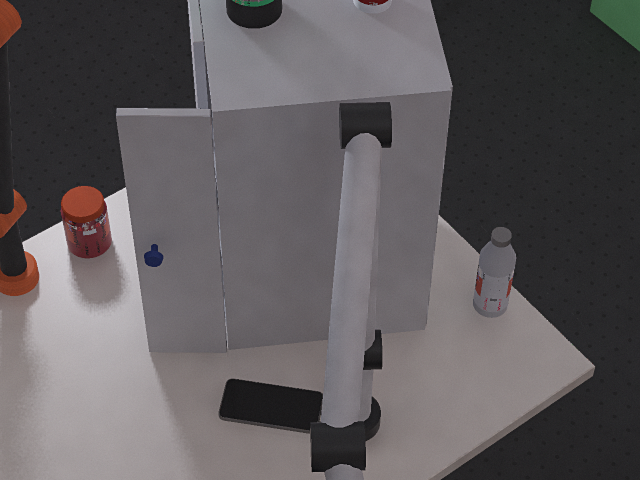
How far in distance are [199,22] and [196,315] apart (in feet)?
1.539

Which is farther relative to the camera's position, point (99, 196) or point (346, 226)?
point (99, 196)

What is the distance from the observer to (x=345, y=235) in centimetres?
179.7

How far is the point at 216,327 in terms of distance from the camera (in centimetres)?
229.7

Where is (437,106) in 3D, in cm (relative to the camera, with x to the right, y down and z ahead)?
(15.4, -17.5, 198.4)

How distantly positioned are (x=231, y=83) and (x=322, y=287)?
0.419 metres

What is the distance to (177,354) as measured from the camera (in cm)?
235.1

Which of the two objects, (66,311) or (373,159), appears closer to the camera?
(373,159)

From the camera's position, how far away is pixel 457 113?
3644 mm

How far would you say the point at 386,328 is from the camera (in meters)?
2.368

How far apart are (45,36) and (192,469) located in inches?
73.07

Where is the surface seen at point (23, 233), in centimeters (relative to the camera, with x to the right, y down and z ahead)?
(-66.7, -1.5, 340.2)

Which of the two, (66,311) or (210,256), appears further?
(66,311)

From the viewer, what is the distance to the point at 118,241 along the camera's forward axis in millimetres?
2489

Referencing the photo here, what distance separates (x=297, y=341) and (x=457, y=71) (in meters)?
1.531

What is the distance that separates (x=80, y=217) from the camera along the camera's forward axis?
2.384m

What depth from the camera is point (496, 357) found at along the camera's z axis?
235.2 cm

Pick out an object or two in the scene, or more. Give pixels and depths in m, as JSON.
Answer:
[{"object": "phone", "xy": [270, 405], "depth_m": 2.285}, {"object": "bottle", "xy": [495, 275], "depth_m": 2.314}]
